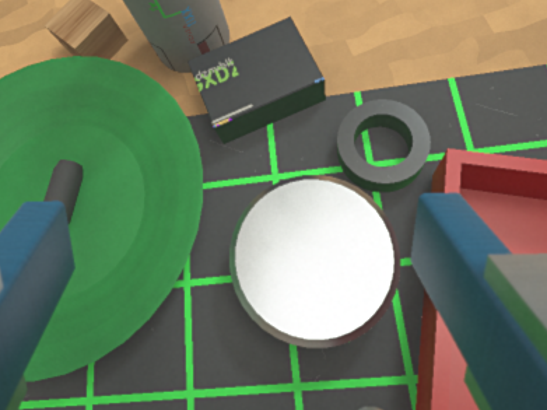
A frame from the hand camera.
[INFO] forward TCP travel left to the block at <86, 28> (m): 0.209
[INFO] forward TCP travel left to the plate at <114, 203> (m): 0.148
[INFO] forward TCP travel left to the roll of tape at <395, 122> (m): 0.146
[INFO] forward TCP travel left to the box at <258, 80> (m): 0.162
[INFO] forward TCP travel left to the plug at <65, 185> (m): 0.144
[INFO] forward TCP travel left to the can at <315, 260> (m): 0.080
